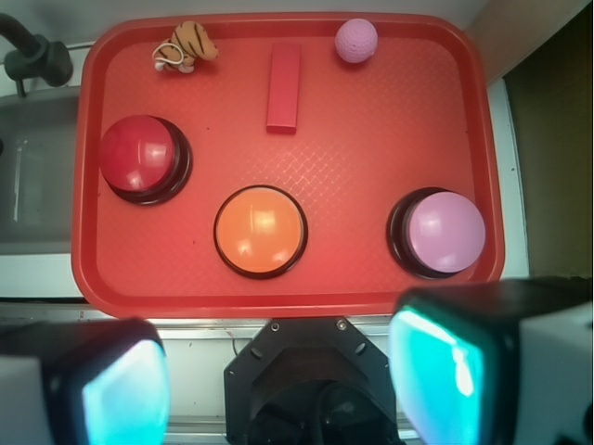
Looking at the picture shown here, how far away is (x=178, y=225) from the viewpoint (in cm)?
28.9

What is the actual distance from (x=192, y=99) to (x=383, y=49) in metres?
0.20

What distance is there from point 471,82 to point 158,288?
14.73 inches

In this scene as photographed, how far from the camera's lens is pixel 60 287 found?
0.928 ft

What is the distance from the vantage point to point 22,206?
11.37 inches

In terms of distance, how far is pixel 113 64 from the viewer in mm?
301

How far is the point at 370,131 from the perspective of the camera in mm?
300

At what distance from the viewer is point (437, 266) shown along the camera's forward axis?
256mm

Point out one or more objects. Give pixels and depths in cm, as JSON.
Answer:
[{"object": "orange button", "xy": [261, 231], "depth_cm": 25.2}]

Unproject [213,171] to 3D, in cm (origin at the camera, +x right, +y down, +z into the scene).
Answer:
(-6.6, -5.3, 29.3)

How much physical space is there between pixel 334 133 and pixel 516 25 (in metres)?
0.19

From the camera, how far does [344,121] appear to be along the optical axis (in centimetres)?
30.0

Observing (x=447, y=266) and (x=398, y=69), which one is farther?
(x=398, y=69)

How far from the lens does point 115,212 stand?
0.29m

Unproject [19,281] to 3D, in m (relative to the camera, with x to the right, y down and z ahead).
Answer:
(-0.261, 0.054, 0.283)

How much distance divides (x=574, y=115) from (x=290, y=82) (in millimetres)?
255
